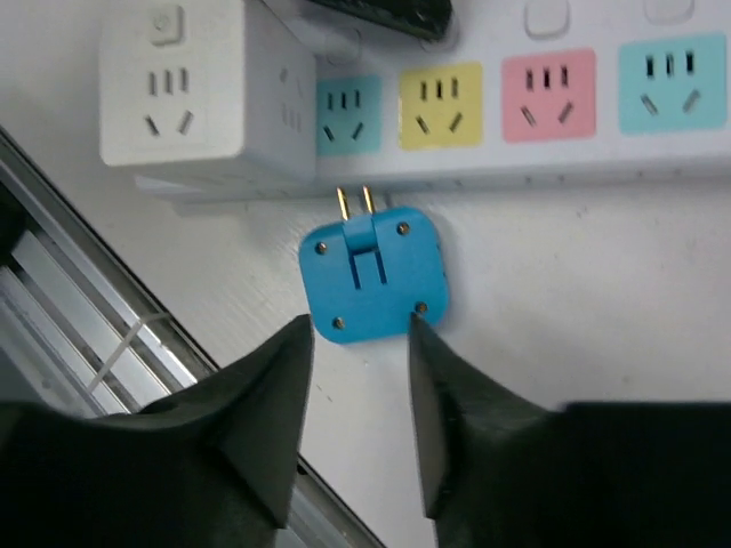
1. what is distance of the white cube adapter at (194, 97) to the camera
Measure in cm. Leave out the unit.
14.8
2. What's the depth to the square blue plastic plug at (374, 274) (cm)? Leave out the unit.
20.1
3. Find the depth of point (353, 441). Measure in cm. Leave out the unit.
22.3
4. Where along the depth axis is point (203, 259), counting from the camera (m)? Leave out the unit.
0.249
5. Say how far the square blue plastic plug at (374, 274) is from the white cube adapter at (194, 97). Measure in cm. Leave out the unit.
9.9
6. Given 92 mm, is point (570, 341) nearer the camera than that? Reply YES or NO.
NO
